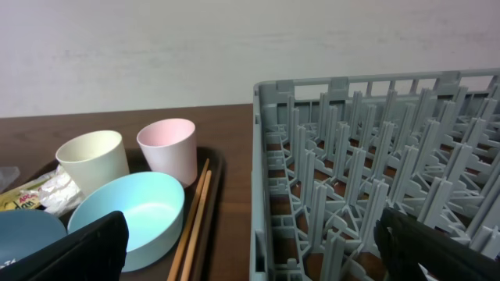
Q: Is the gripper's horizontal pixel coordinate smaller or larger than the white cup @ (x=105, y=162)'s, when x is measured from the right edge of the camera image?
A: Smaller
Q: If the gripper must move away from the white cup @ (x=105, y=162), should it shift left or right in this view?
A: Right
